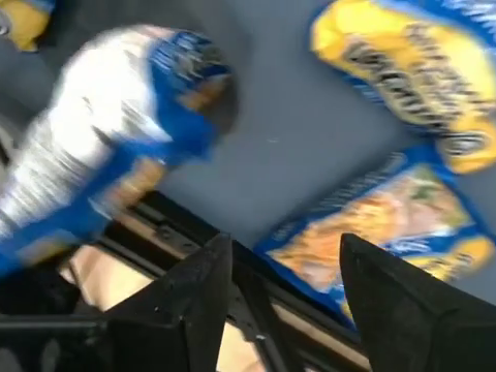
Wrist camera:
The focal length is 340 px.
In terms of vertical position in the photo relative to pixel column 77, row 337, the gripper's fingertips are further up.
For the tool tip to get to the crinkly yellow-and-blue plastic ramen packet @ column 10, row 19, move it 136 millimeters to the left, 79 millimeters up and 92 millimeters forward.
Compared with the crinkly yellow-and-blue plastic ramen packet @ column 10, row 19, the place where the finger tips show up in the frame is lower.
